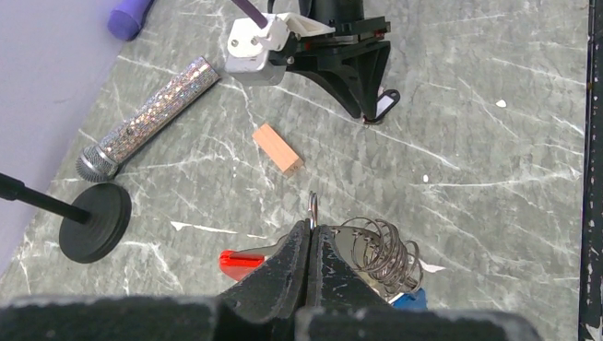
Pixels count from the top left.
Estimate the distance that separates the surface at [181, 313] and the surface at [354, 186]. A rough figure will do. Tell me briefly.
About 0.38 m apart.
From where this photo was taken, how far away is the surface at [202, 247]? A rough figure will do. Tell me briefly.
Close to 0.46 m.
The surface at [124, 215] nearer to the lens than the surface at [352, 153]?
no
